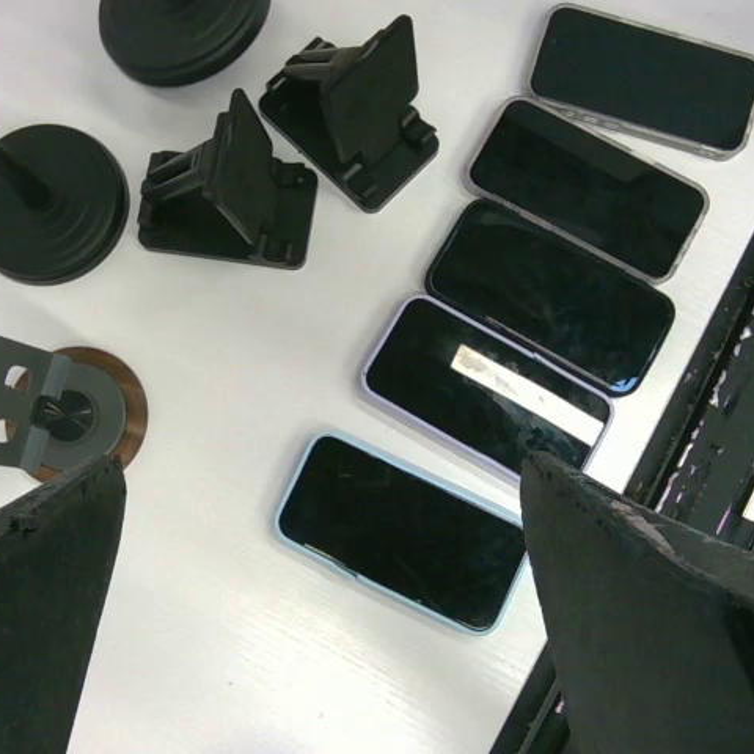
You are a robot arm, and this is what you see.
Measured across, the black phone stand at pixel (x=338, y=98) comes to 10.6 cm.
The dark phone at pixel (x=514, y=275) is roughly 7.2 cm across.
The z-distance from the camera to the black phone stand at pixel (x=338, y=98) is 37.3 cm.
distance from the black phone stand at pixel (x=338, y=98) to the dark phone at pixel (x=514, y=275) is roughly 15.8 cm
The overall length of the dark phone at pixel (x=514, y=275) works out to 15.0 cm.
